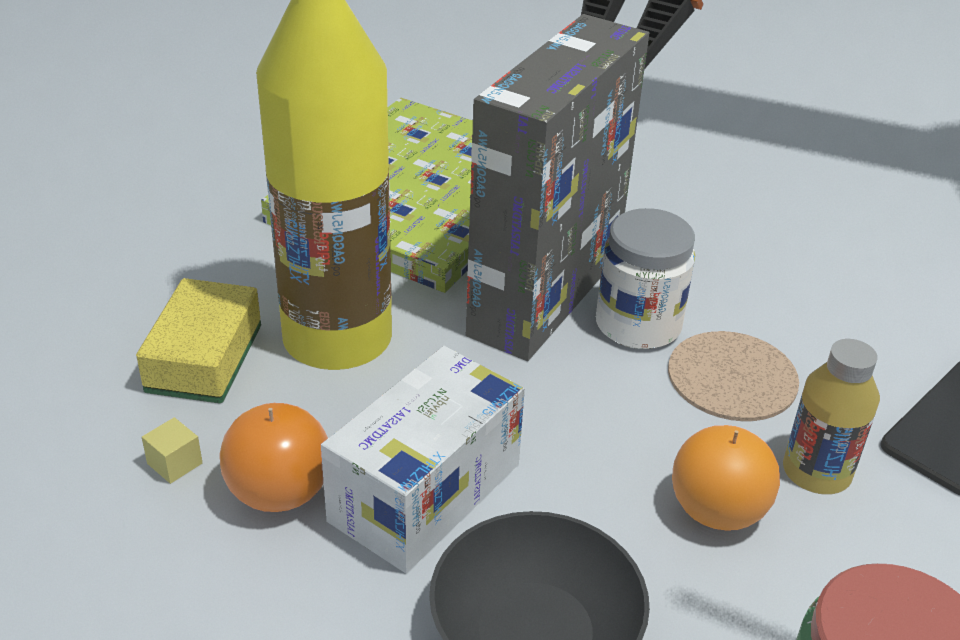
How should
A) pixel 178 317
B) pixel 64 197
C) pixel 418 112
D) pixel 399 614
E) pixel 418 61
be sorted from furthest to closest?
pixel 418 61, pixel 418 112, pixel 64 197, pixel 178 317, pixel 399 614

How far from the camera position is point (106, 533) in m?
0.761

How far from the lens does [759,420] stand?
866 mm

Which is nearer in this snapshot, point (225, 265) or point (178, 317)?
point (178, 317)

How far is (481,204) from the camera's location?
0.843m

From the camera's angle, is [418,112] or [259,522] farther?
[418,112]

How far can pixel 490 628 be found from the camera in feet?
2.325

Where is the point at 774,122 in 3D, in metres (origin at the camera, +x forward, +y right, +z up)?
(1.220, 0.312, 0.209)

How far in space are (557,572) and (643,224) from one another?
293 millimetres

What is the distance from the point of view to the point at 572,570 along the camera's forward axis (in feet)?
2.412

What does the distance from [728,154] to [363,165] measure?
50.5 cm

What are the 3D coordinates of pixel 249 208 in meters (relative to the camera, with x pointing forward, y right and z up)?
(1.062, -0.213, 0.103)

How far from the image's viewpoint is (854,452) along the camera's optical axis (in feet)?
2.581

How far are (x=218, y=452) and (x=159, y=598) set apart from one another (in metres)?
0.128

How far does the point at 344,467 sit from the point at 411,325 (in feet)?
0.769

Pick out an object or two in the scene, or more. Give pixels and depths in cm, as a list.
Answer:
- box (422, 456): 72.2 cm
- jar (645, 278): 87.4 cm

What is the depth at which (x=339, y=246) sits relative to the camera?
82.1cm

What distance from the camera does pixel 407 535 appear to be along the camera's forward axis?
2.365 ft
